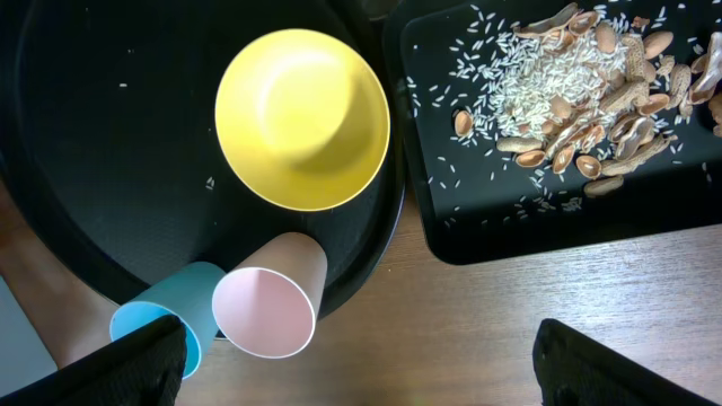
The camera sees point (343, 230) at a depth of 31.8 cm.
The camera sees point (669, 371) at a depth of 32.8 cm.
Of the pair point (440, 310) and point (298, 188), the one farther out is point (440, 310).
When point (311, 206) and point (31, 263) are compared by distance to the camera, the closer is point (311, 206).
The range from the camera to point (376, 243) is 30.8 cm.
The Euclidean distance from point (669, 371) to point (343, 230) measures 32.0 cm.
